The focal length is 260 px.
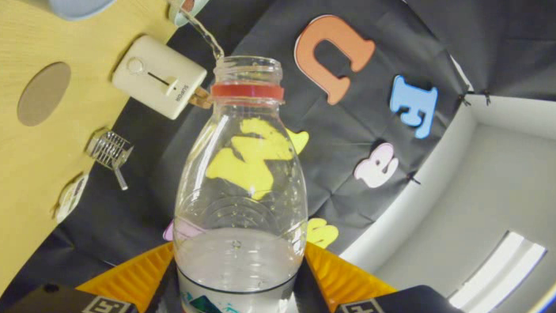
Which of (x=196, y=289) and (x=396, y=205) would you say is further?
(x=396, y=205)

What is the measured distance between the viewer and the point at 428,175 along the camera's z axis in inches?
58.74

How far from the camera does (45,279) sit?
62.0 cm

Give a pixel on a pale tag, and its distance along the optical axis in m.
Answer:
(70, 197), 0.495 m

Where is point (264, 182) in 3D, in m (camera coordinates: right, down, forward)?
(-0.005, 0.012, 0.101)

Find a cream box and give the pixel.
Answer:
(158, 76)

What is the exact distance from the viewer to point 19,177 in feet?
0.754

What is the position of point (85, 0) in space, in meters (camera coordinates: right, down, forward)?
(-0.102, -0.099, 0.087)

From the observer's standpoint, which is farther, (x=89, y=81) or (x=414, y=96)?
(x=414, y=96)

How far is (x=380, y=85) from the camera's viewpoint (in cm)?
101.8

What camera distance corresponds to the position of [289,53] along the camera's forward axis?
0.825 m

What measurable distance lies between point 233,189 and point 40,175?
0.444 metres

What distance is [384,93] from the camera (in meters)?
1.043

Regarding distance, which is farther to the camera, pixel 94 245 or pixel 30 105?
pixel 94 245

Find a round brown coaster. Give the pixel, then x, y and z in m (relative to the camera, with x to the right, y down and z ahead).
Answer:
[43, 93], at (-0.269, -0.082, 0.202)

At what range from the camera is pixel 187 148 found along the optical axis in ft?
2.760

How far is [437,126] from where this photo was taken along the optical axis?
125.3 cm

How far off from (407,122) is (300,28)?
0.744 m

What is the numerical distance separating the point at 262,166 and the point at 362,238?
1.624 meters

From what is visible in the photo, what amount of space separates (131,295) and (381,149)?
1237 millimetres

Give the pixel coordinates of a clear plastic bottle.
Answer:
(240, 204)
